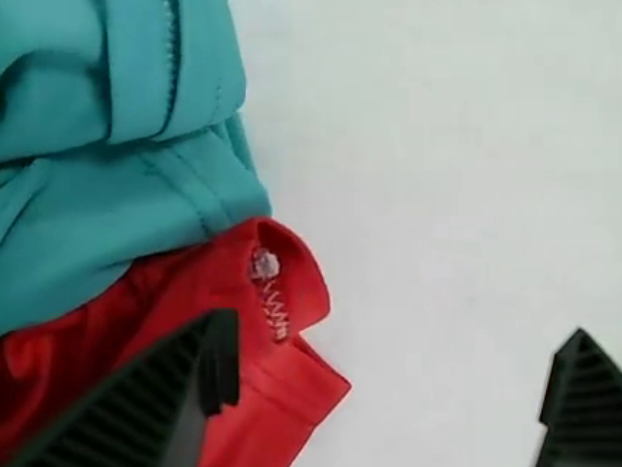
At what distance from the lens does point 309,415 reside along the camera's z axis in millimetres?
199

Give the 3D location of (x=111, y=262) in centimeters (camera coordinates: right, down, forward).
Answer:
(-4.9, 0.7, 15.7)

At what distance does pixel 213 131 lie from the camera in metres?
0.173

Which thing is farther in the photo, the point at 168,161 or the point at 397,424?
the point at 397,424

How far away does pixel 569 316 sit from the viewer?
8.40 inches

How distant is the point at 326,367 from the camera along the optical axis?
204mm

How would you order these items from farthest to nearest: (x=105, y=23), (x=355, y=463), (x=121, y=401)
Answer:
(x=355, y=463)
(x=105, y=23)
(x=121, y=401)

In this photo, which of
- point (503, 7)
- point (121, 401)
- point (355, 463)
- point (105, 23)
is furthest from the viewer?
point (355, 463)

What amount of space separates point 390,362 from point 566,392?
0.113 meters

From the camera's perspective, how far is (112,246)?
15.6 cm

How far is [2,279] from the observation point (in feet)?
0.506

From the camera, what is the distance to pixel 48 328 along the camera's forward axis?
166mm

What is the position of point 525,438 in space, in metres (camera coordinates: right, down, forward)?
(0.073, 0.070, 0.227)

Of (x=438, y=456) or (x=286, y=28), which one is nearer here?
(x=286, y=28)

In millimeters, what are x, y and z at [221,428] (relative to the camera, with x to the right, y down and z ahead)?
(-25, 56, 183)

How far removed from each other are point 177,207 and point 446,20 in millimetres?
90

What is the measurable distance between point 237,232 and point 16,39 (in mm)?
66

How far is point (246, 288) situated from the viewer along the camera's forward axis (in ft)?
0.489

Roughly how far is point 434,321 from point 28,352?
12.3 cm

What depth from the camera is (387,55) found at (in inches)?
7.26

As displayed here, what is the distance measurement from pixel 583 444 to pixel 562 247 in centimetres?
12.1

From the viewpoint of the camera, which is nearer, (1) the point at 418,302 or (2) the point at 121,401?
(2) the point at 121,401

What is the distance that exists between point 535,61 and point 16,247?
0.148m
